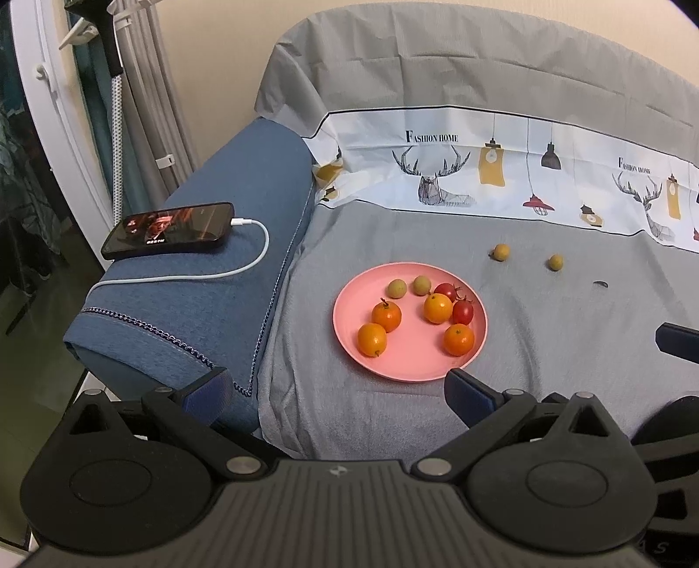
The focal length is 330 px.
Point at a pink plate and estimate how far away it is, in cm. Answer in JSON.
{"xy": [413, 355], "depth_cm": 38.2}
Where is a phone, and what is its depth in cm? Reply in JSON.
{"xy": [200, 227], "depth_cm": 32.4}
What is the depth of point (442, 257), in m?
0.518
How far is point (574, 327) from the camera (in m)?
0.379
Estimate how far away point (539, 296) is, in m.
0.432
